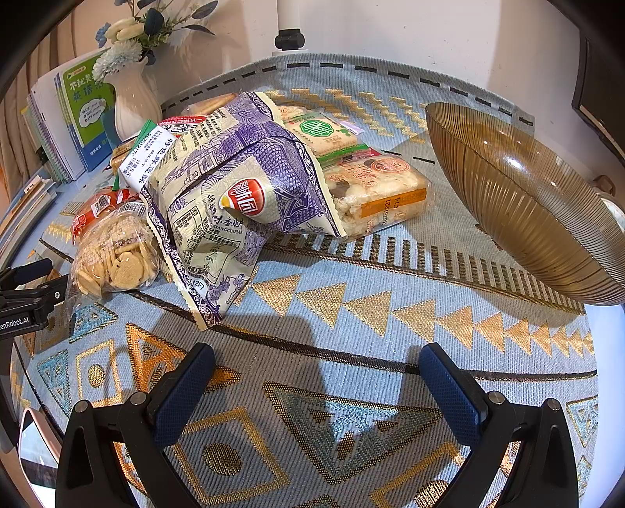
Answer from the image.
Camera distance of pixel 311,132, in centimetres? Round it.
Pixel 311,132 sits about 14 cm away.
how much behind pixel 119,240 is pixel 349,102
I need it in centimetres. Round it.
12 cm.
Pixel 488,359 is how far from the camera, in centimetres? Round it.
10 cm, roughly.
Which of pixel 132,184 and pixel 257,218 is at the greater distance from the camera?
The more distant is pixel 132,184.
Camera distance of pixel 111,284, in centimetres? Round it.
I'd say 12 cm.
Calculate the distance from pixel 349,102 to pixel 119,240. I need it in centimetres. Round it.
Close to 28 cm.
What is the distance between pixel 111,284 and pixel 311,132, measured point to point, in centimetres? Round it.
About 17 cm apart.
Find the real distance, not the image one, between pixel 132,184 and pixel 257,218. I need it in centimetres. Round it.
13 cm or so.
